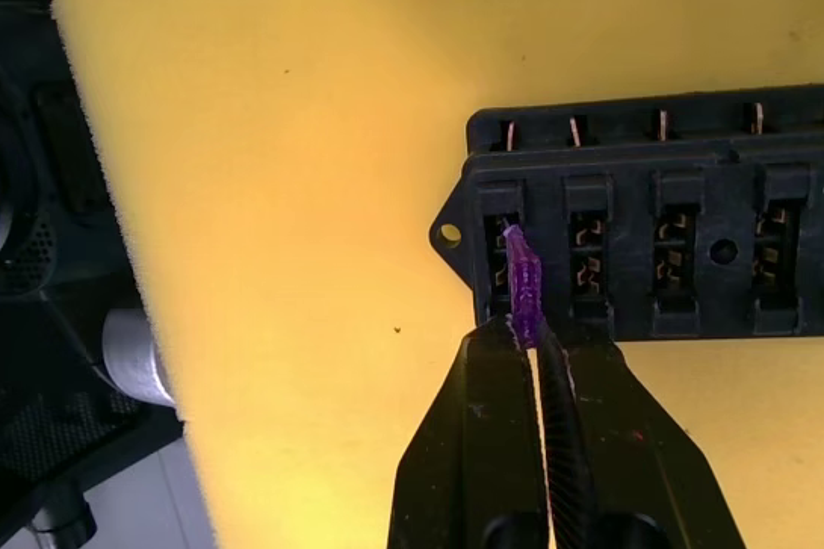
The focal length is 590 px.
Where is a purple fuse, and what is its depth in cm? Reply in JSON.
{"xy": [522, 286], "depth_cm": 9.7}
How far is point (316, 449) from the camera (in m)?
0.15
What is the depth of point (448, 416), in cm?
7.1
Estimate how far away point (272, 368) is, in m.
0.15
